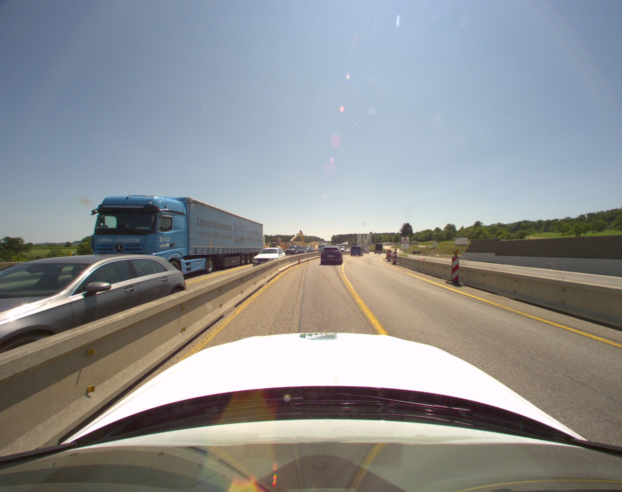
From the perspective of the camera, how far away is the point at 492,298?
7.10 m

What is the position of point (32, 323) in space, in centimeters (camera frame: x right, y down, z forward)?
(-307, 85, 253)

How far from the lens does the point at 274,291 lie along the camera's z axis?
7.86 metres

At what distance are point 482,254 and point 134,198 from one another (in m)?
62.9

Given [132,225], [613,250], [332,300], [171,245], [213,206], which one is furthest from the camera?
[613,250]

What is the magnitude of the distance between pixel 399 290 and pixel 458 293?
1.89 metres

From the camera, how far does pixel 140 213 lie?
9.37 meters

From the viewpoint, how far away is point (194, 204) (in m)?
12.2

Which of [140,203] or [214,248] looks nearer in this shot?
[140,203]

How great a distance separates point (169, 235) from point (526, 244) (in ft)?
180

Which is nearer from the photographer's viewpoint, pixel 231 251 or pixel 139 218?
pixel 139 218

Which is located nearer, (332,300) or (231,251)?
(332,300)

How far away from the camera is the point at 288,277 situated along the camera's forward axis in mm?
11406

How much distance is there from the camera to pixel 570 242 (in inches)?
1372

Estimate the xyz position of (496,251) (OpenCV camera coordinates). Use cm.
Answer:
(3828, 146, 4927)

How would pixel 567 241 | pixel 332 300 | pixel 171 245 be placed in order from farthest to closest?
pixel 567 241 → pixel 171 245 → pixel 332 300

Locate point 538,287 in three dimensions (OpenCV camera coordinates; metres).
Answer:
(6.16, 1.17, 6.43)

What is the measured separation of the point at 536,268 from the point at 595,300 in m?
40.8

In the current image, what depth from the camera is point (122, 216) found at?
10.1m

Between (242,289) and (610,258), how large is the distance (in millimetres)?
46639

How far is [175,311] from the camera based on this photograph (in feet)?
11.5

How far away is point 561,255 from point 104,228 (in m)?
54.0

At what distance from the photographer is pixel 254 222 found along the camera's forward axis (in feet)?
73.5
